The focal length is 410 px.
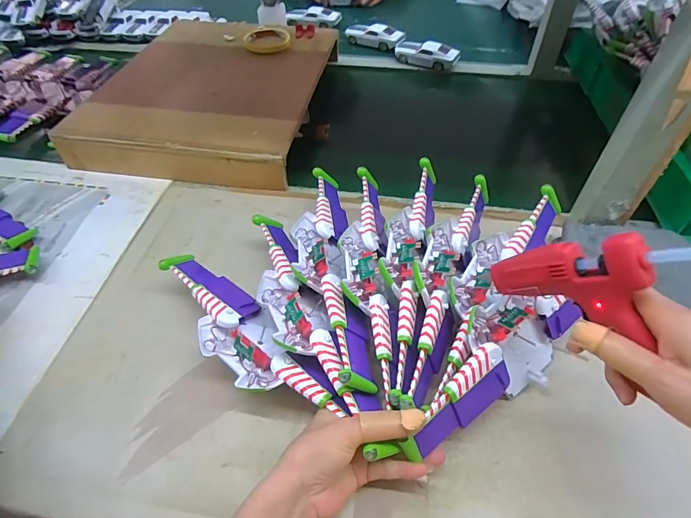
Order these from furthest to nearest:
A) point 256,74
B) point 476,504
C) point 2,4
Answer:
1. point 2,4
2. point 256,74
3. point 476,504

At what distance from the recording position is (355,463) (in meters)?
0.349

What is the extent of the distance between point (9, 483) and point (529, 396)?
481 mm

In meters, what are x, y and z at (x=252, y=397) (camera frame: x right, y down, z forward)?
(-0.091, 0.136, 0.406)

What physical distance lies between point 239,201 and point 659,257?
1.601 ft

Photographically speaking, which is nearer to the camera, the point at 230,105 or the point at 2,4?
the point at 230,105

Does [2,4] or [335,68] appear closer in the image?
[335,68]

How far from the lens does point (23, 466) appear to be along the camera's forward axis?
36.6cm

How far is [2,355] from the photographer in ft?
1.450

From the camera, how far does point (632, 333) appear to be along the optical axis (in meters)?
0.276

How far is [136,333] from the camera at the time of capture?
0.460 meters

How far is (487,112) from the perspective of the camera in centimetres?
88.8

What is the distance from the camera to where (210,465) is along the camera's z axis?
1.203ft

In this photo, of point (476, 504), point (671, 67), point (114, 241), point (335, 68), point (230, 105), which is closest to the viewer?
point (476, 504)

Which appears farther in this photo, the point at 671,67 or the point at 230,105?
the point at 230,105

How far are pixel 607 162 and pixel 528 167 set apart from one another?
474mm

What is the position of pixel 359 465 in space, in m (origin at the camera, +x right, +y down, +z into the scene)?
(0.012, 0.175, 0.348)

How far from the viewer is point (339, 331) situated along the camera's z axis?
37.7 centimetres

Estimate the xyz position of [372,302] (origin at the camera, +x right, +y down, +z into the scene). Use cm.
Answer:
(2.6, 4.2, 39.7)

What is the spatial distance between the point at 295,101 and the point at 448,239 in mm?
390

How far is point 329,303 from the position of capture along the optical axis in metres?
0.397

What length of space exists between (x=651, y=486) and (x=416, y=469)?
0.722 ft

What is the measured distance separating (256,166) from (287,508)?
434 millimetres
